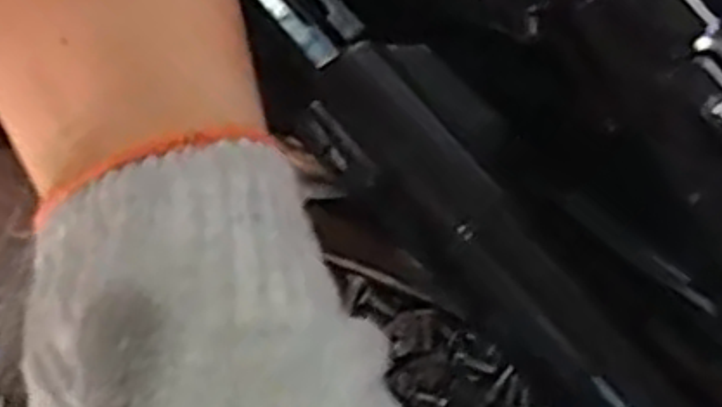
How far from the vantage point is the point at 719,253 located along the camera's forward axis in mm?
238

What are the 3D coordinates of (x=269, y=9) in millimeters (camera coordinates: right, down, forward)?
(-22, -47, 266)

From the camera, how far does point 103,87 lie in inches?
9.16

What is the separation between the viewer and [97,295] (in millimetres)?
204

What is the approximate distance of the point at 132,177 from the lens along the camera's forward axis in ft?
0.715

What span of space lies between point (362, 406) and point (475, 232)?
0.204 ft

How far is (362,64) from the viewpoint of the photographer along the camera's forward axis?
10.27 inches

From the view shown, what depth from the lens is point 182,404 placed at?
18.4cm

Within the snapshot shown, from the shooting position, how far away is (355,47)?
26.1 centimetres

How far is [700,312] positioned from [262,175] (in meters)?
0.103

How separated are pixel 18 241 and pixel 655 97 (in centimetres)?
16.2

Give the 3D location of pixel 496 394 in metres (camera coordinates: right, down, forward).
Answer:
(0.038, 0.054, 0.303)

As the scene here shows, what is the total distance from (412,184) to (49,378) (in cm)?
9.2

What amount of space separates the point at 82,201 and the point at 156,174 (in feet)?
0.058

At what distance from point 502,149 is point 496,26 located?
1.16 inches

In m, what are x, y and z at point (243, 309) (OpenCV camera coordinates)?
(-0.021, 0.019, 0.196)

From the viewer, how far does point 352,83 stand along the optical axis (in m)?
0.260

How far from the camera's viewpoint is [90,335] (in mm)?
199
